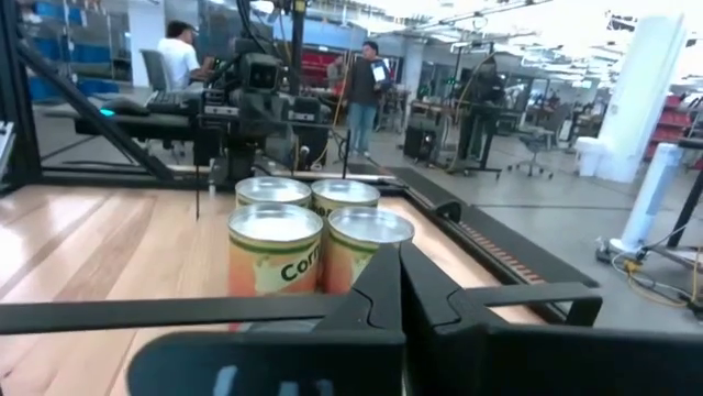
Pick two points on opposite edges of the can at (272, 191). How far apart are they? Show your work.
Physical span ≈ 6.4 cm
Opposite edges: (236, 191), (310, 191)
Span in the image = 310 - 236 = 74 px
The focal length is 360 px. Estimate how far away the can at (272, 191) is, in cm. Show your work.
Distance from the camera = focal length * physical span / span in the image = 360 * 6.4 / 74 = 31.1 cm
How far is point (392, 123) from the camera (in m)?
5.608
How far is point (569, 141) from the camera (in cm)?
529.2
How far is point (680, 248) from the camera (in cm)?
297.9
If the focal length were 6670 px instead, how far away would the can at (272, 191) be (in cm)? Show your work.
Distance from the camera = focal length * physical span / span in the image = 6670 * 6.4 / 74 = 576.9 cm
